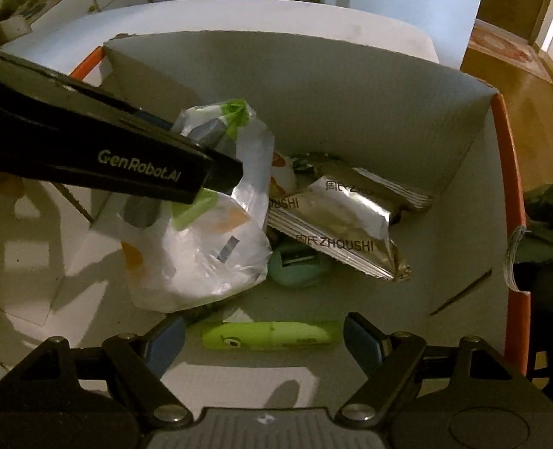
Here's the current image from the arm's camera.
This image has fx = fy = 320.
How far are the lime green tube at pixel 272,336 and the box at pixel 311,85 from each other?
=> The segment joining the lime green tube at pixel 272,336 and the box at pixel 311,85 has a length of 6.3 in.
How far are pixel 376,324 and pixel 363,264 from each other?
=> The segment joining pixel 376,324 and pixel 363,264 has a length of 2.1 in.
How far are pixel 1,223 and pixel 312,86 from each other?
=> The segment joining pixel 1,223 and pixel 312,86 has a length of 8.8 in.
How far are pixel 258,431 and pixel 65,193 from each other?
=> The segment joining pixel 258,431 and pixel 65,193 has a length of 9.1 in.
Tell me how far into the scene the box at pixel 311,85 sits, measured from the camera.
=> From where the picture was taken, the box at pixel 311,85 is about 7.7 in away.
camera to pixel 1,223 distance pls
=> Pixel 1,223 is at a depth of 5.9 in.
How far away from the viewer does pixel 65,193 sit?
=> Pixel 65,193 sits 8.1 in from the camera.
